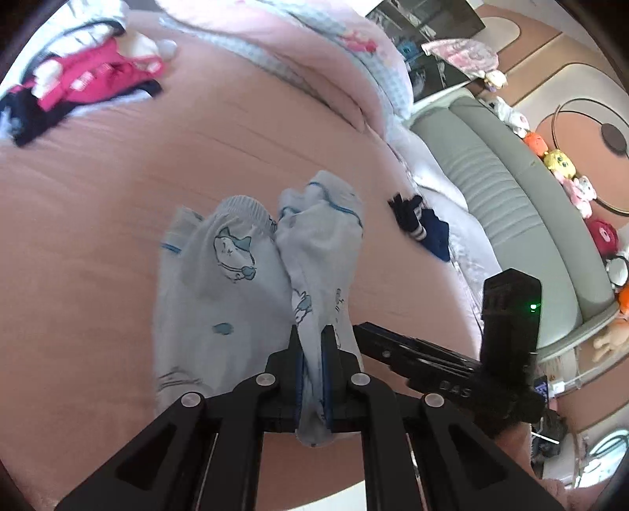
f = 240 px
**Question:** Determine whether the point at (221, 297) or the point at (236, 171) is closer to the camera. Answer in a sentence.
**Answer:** Between the point at (221, 297) and the point at (236, 171), the lens is nearest to the point at (221, 297).

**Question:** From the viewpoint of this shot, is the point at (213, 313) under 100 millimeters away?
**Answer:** nope

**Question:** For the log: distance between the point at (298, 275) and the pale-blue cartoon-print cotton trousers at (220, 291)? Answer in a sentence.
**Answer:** Going straight from the point at (298, 275) to the pale-blue cartoon-print cotton trousers at (220, 291) covers 49 millimeters.

